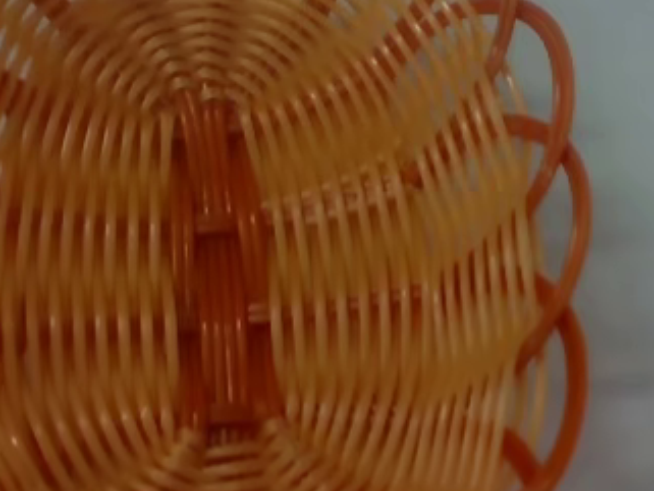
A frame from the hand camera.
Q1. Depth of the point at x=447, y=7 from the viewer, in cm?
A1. 24 centimetres.

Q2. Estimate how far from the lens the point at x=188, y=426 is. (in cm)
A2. 22 centimetres.

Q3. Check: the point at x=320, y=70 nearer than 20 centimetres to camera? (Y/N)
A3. N.

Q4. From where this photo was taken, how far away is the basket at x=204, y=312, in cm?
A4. 23 centimetres.

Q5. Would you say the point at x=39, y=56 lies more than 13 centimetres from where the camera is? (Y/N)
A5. Y.

